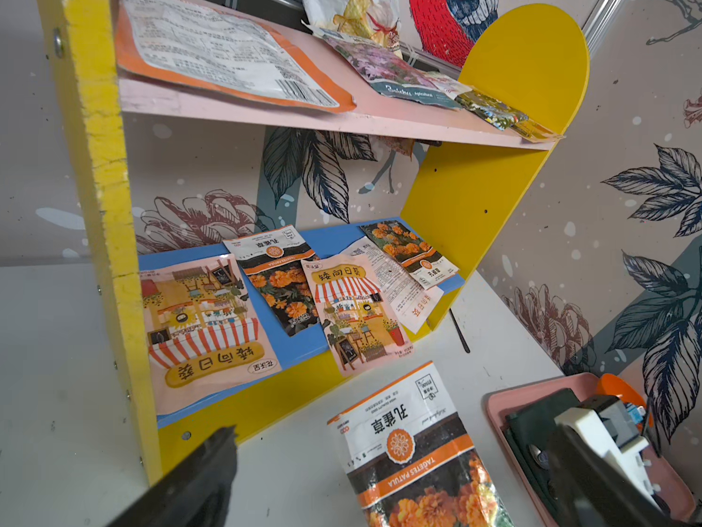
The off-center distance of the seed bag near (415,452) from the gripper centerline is 0.02 meters to the right.
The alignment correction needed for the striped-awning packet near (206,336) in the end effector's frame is 0.19 meters to the left and 0.13 meters down.
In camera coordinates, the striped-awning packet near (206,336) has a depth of 0.33 meters.
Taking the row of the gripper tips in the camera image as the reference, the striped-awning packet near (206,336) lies above it.
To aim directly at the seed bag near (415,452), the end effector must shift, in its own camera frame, down.
